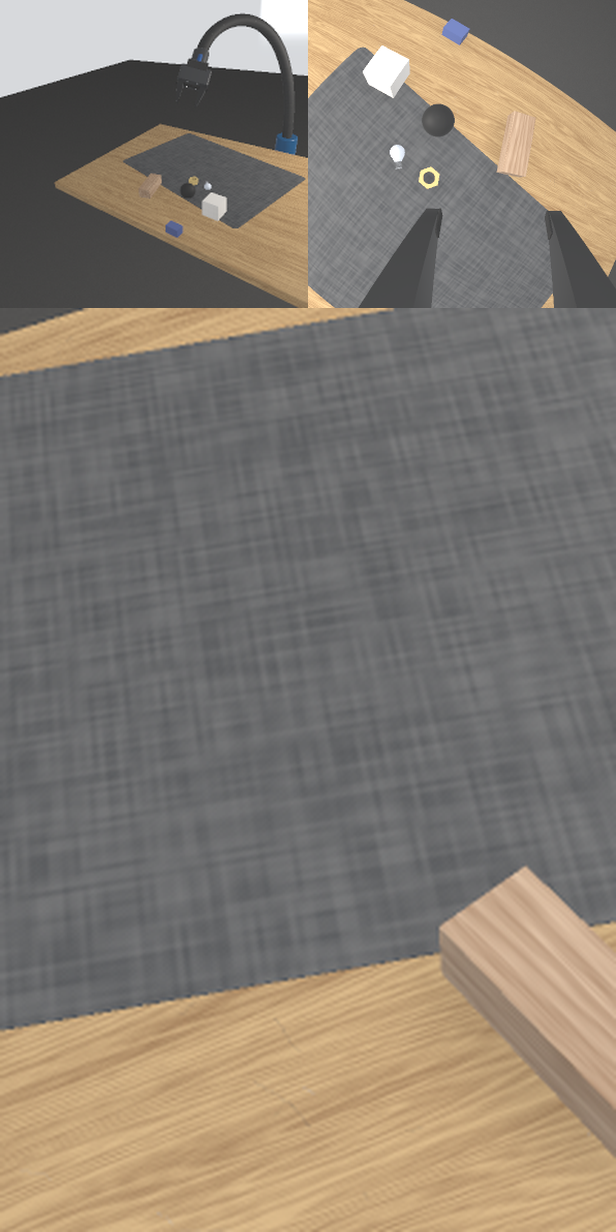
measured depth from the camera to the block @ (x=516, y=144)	16 inches
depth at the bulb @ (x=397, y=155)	15 inches
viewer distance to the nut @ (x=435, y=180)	16 inches
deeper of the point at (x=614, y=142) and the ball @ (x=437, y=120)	the point at (x=614, y=142)
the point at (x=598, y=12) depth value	56 inches
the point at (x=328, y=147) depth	15 inches
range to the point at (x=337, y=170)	15 inches
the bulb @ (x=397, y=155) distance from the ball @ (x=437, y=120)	3 inches
